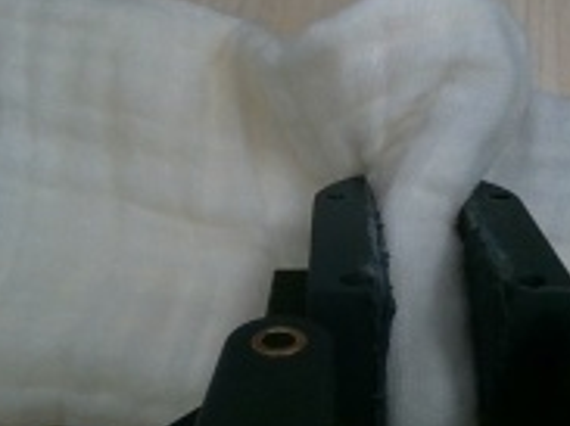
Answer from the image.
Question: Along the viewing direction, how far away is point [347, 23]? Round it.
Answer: 12 centimeters

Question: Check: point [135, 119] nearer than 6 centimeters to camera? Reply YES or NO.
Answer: NO

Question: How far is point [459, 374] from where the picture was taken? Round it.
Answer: 9 centimeters

